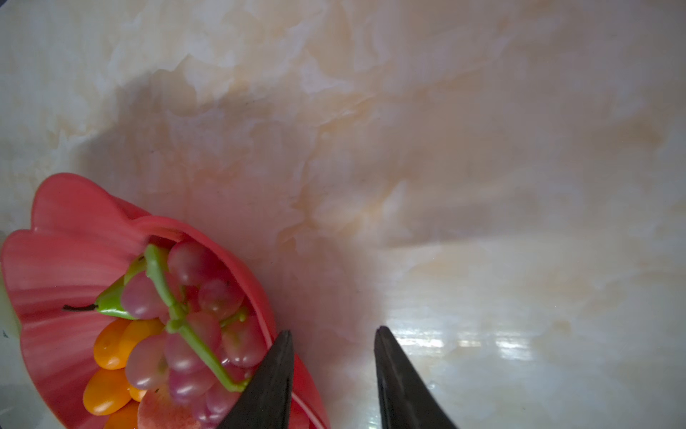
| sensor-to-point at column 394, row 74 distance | 103 millimeters |
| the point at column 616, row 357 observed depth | 99 millimeters |
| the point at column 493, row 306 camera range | 110 millimeters |
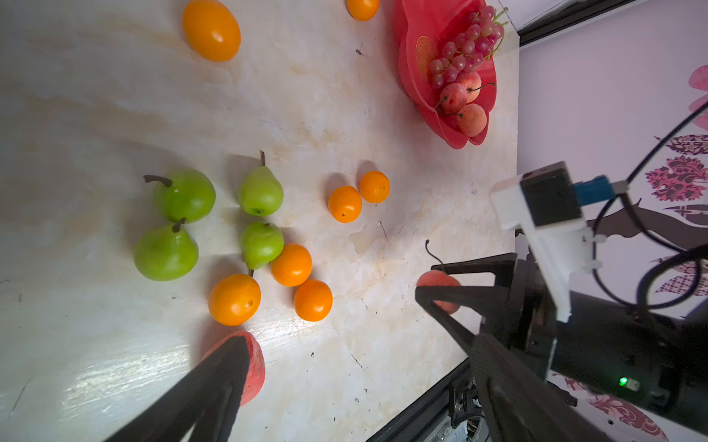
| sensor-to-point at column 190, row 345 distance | 169 millimeters |
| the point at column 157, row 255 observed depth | 135 millimeters |
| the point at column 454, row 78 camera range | 349 millimeters |
